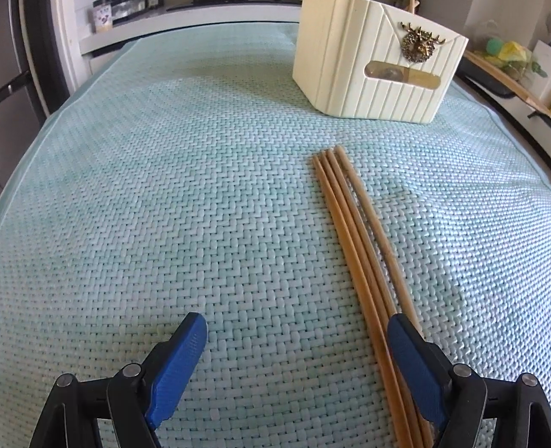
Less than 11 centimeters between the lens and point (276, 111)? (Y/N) N
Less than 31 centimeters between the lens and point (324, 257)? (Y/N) Y
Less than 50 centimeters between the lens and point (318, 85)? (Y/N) Y
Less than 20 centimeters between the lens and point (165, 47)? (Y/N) N
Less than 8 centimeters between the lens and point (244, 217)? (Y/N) N
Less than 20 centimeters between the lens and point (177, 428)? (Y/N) Y
